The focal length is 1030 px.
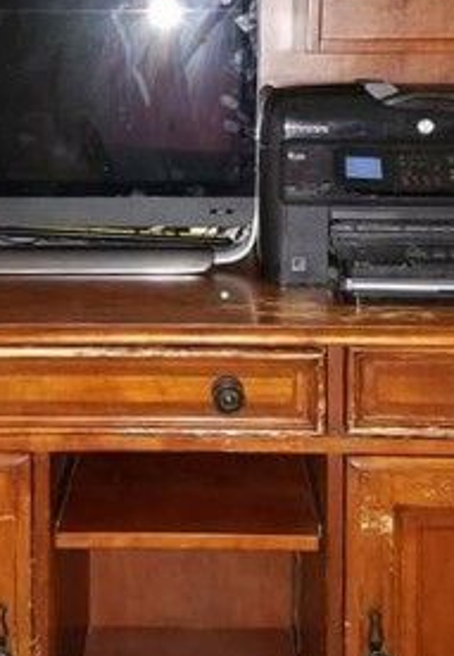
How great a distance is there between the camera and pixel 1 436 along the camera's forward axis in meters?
1.46

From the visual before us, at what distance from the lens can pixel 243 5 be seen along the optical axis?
1.63 meters

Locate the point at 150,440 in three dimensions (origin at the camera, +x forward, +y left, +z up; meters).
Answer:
(1.47, 0.11, -0.15)

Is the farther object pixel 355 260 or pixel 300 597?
pixel 300 597

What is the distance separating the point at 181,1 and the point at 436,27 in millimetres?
507

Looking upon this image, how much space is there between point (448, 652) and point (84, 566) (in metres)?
0.73

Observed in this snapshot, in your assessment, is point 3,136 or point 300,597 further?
point 300,597

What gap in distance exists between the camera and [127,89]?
1.65m

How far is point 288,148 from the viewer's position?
1.57 m

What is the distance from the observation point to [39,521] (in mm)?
1498

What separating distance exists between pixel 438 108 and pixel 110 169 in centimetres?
54

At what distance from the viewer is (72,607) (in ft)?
6.05

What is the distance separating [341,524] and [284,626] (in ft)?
2.20

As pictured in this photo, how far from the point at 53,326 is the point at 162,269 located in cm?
29

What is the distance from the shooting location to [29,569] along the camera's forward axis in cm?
151

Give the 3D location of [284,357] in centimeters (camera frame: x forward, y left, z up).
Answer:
(146, -8, -4)

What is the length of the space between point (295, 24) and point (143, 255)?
0.54 m

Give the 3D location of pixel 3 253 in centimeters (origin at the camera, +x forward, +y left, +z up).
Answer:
(168, 37, 12)

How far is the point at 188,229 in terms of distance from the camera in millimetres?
1703

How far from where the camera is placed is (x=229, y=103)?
1.67 m
